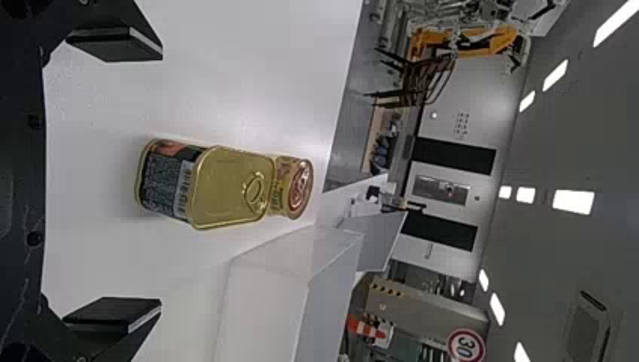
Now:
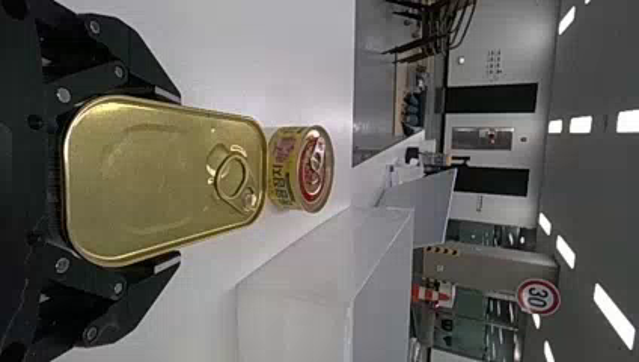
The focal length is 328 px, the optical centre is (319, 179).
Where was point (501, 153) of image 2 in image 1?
[455, 207]
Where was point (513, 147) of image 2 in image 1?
[466, 203]
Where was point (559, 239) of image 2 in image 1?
[494, 296]
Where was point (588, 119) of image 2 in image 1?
[532, 191]
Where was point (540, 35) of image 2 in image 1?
[503, 108]
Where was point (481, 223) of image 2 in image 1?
[427, 270]
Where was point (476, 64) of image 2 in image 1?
[446, 121]
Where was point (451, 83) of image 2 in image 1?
[421, 134]
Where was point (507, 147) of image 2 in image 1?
[461, 202]
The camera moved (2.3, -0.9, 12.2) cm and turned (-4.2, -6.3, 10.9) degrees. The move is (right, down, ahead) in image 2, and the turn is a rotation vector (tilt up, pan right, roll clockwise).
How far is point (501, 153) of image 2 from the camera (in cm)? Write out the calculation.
Same point in image 1: (455, 207)
Lens distortion: small
Corrected for the turn = (455, 207) rotated by (4.2, 6.3, -10.9) degrees = (500, 153)
Shift in x = 500 - 501 = -1 px, too small to triangulate
Depth ~ 911.5 cm
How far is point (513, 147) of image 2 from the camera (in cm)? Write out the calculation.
Same point in image 1: (466, 203)
Lens distortion: small
Corrected for the turn = (466, 203) rotated by (4.2, 6.3, -10.9) degrees = (511, 146)
Shift in x = 511 - 513 = -2 px, too small to triangulate
Depth ~ 894.8 cm
